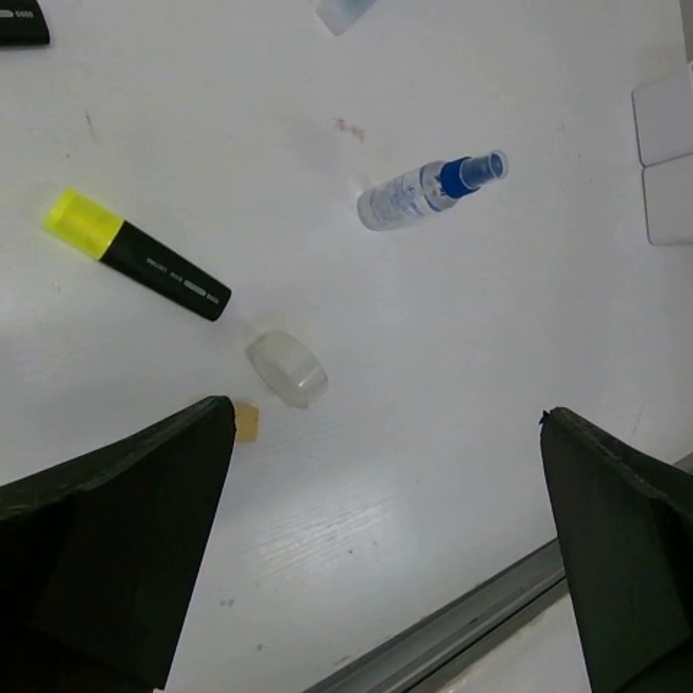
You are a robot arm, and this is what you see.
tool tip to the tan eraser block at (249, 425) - 230 mm
